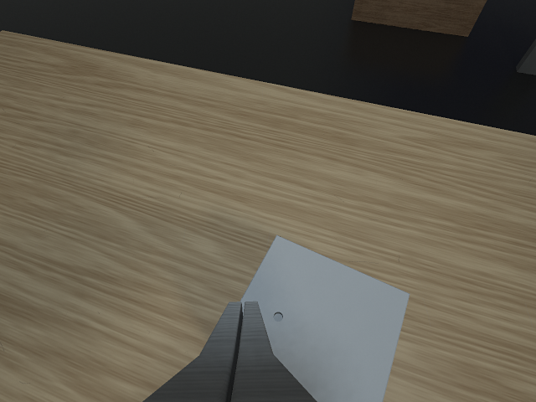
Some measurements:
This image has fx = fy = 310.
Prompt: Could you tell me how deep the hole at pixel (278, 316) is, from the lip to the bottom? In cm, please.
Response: about 0.3 cm

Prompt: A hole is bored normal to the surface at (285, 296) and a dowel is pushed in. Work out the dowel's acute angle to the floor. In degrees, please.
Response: about 90 deg

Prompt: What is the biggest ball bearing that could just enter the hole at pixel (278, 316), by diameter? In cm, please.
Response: about 0.5 cm

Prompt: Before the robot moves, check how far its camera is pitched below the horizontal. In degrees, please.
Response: about 56 deg

